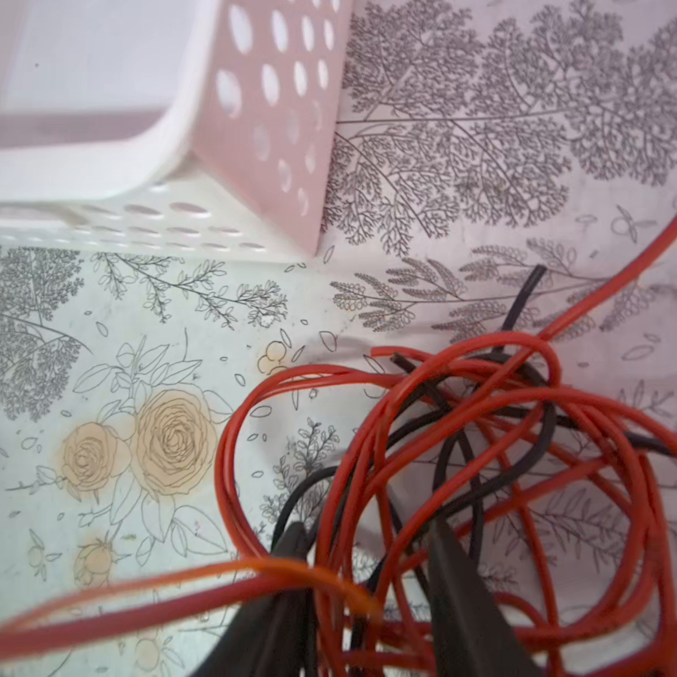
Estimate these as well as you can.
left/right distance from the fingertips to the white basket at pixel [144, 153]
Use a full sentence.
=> The left-right offset of the white basket at pixel [144, 153] with respect to the end effector is 0.039 m to the left.
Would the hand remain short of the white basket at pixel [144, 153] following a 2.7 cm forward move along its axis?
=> No.
